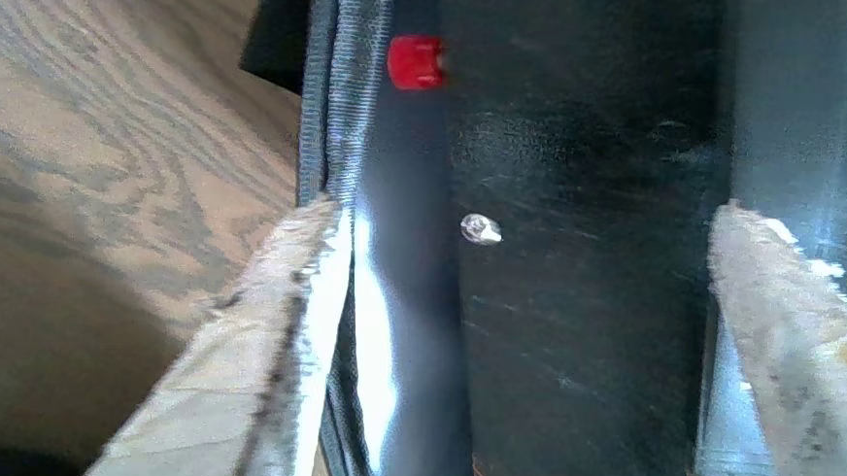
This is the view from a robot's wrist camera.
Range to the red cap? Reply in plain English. The camera sees the red cap at a depth of 5.9 inches.
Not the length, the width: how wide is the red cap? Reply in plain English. A gripper closing on the red cap needs an opening of about 0.5 inches.
